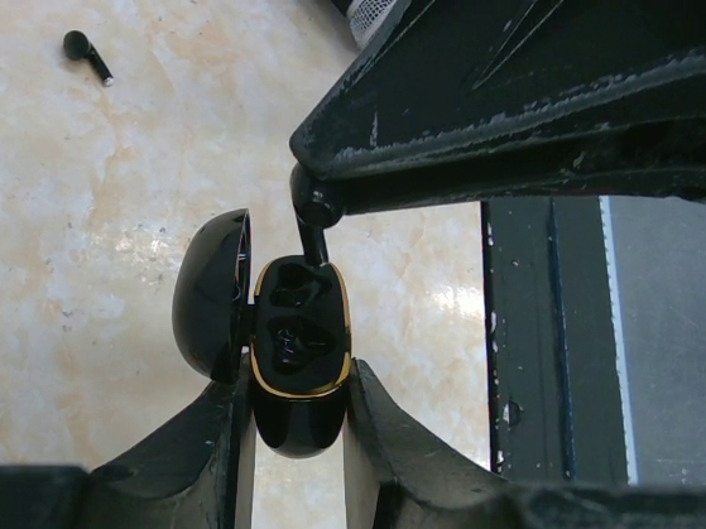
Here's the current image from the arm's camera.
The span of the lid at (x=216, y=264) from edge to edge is 16 millimetres.
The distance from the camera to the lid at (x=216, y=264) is 119 millimetres.
